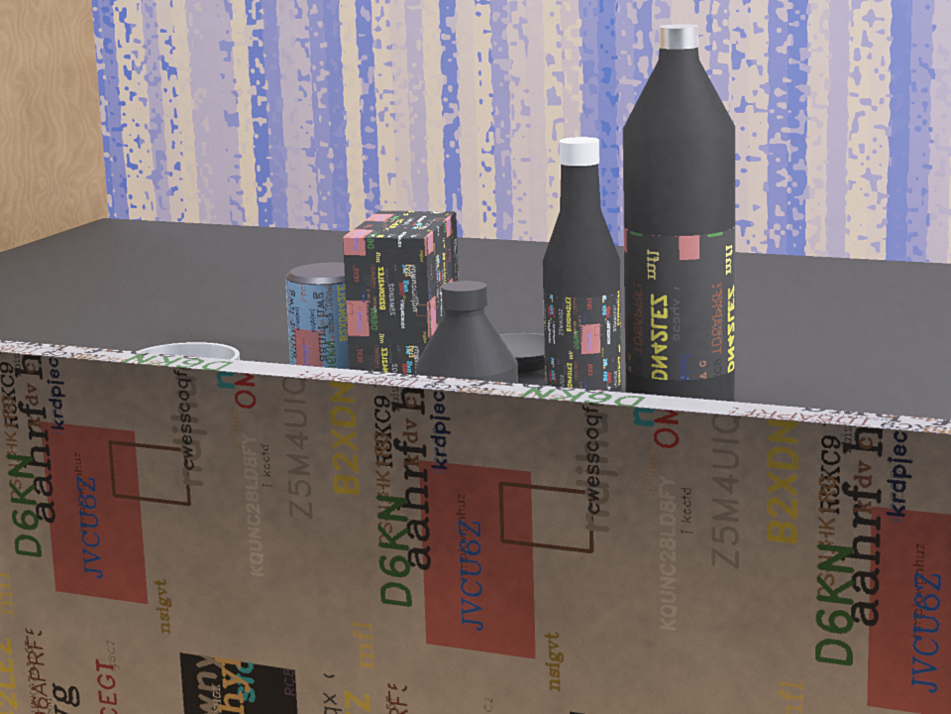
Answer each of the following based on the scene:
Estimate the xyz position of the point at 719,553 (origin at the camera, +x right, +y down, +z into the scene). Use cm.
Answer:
(11.1, 8.9, 88.9)

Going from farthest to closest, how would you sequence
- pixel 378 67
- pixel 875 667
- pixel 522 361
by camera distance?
pixel 378 67 → pixel 522 361 → pixel 875 667

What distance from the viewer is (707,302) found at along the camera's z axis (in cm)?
153.0

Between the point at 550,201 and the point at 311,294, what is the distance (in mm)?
2531

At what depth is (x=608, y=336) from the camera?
4.963 ft

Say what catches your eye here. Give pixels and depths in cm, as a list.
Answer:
- bottle [680,230]: 151.2 cm

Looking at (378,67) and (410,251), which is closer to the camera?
(410,251)

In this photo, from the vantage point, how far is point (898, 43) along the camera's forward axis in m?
3.658

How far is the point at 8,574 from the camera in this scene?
105.6 centimetres

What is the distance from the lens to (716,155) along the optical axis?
4.936ft

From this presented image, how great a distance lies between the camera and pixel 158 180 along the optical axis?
4501 millimetres

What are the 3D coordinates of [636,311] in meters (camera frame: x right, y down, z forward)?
(0.127, -0.036, 1.548)

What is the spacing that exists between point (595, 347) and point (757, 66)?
94.17 inches

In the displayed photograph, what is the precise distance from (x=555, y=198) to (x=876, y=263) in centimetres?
197.3

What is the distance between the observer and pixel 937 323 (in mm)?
1852

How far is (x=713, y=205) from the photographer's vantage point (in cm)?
151.3

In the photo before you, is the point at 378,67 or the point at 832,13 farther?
the point at 378,67

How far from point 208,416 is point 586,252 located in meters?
0.568
